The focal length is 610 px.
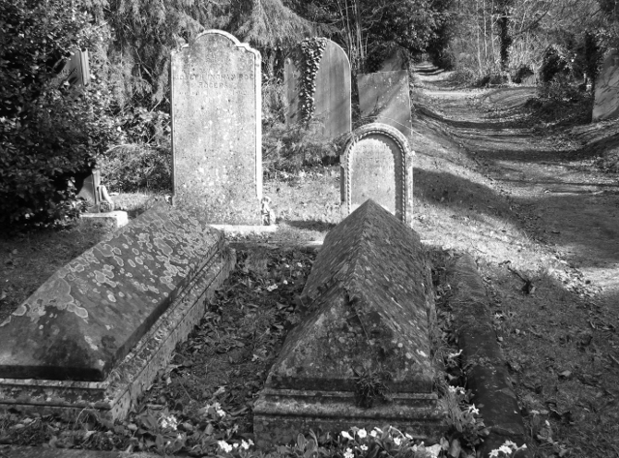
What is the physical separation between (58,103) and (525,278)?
5656 mm

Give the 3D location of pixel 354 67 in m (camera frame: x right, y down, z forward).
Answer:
(1.52, -5.46, 20.58)

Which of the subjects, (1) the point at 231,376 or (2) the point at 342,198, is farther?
(2) the point at 342,198

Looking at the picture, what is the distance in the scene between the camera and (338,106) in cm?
1232

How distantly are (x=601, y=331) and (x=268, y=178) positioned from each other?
707 cm

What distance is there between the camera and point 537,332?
5.40m

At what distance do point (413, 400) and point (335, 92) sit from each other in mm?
9872

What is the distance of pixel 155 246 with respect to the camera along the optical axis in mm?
4668

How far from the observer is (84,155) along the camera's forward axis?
7418mm

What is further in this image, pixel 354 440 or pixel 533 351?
pixel 533 351

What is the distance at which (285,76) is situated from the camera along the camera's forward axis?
1230cm

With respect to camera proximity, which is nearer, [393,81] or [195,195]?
[195,195]

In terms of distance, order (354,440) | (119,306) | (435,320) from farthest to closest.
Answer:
(435,320)
(119,306)
(354,440)

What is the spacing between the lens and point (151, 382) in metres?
3.74

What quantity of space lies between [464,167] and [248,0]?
5.98m

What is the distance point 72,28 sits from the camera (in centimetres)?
735

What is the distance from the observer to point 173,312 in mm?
4297

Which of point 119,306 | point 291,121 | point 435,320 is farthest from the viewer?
point 291,121

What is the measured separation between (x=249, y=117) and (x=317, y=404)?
17.3ft

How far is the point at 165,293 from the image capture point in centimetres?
424

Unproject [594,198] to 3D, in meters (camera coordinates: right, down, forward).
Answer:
(5.29, -0.57, 11.30)

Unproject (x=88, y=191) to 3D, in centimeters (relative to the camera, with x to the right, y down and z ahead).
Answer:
(-294, -50, 809)

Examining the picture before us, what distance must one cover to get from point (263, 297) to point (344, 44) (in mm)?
17177
